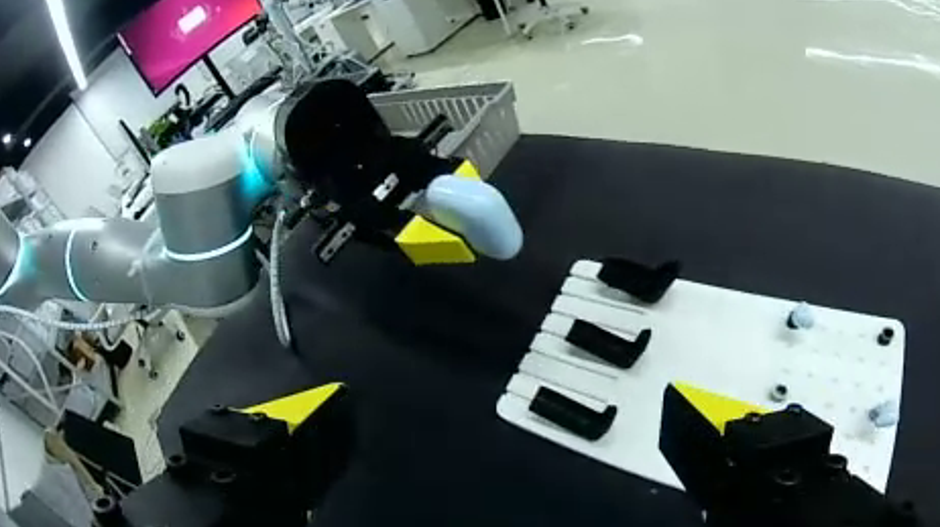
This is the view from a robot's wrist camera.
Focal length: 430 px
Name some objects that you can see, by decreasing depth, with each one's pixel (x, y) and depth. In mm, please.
1. gray plastic crate: [483, 116]; 493 mm
2. black plastic handle: [645, 283]; 323 mm
3. black plastic handle: [584, 334]; 311 mm
4. white pegboard: [729, 342]; 288 mm
5. black plastic handle: [548, 403]; 283 mm

